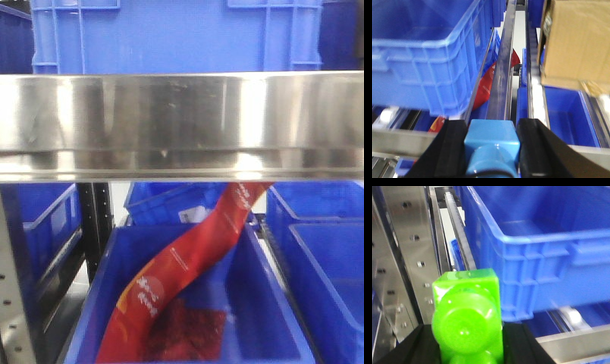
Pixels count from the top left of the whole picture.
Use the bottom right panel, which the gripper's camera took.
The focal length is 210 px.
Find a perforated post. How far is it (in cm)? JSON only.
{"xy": [401, 241], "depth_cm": 30.1}
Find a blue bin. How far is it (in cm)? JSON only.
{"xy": [541, 253], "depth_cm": 30.4}
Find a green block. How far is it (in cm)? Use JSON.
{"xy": [465, 321], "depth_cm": 8.2}
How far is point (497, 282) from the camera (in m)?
0.10
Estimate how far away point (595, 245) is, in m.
0.30
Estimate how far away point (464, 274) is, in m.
0.10
